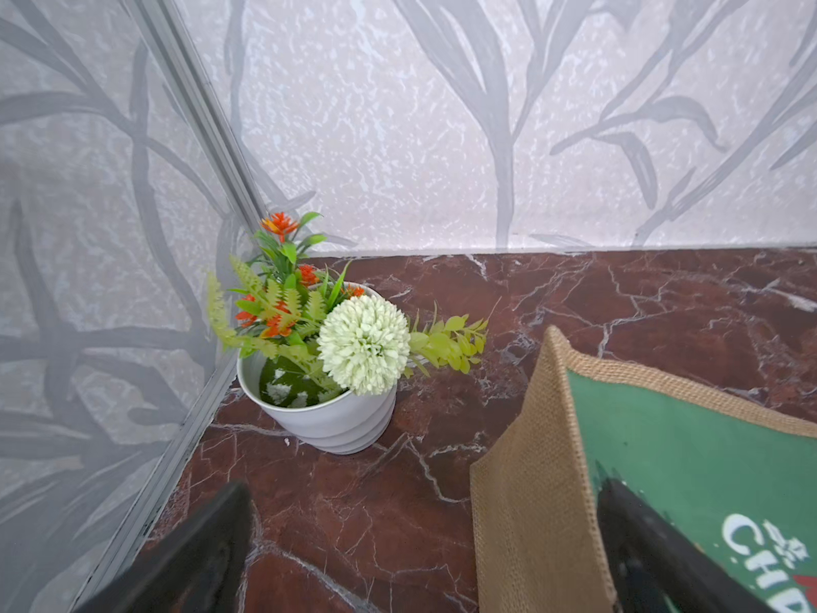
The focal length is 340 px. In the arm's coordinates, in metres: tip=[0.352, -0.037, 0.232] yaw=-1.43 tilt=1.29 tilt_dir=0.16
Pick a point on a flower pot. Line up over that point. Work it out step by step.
Flower pot: at (342, 424)
Spot straight below the gripper: below the picture
Offset right in the picture ~ -0.076 m
Offset up in the picture ~ 0.103 m
Picture right, in the arm's axes = (cos(yaw), sin(yaw)) = (cos(-1.43), sin(-1.43)) = (0.140, -0.990)
Picture up, in the arm's axes = (-sin(yaw), cos(yaw)) = (0.990, 0.140)
Move = offset right * picture right + offset up * picture up = -0.076 * (0.140, -0.990) + 0.103 * (0.990, 0.140) = (0.091, 0.090) m
New position = tip + move = (0.352, -0.037) + (0.091, 0.090) = (0.443, 0.053) m
Distance to move = sqrt(0.091**2 + 0.090**2) = 0.128 m
Already lined up (within 0.02 m)? 0.128 >= 0.02, so no
